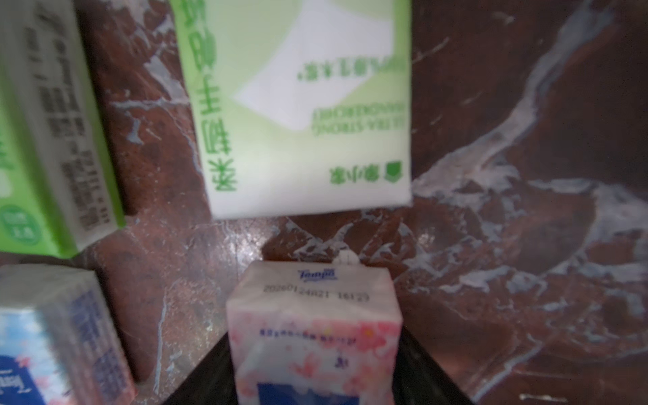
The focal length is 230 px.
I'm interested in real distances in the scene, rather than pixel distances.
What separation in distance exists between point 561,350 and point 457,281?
0.168ft

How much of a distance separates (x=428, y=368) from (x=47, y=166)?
0.127 meters

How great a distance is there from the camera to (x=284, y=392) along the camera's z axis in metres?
0.072

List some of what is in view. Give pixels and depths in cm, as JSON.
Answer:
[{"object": "packet", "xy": [315, 333], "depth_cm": 6.6}]

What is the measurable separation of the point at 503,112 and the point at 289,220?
0.253 ft

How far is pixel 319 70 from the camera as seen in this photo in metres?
0.045

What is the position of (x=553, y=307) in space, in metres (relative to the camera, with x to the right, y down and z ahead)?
(0.090, 0.036, 0.086)

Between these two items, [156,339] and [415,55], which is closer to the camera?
[415,55]

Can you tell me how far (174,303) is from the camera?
0.357 feet

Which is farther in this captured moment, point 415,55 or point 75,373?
point 75,373

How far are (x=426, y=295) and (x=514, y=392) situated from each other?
61 mm

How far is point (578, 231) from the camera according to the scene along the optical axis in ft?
0.251

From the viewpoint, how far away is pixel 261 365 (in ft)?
0.233

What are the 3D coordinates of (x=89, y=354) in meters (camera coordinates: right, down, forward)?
(-0.103, 0.064, 0.103)

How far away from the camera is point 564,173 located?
0.072 metres

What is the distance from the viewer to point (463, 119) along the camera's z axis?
7.1 cm

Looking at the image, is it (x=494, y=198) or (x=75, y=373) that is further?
(x=75, y=373)

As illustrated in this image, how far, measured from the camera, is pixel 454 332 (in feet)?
0.309
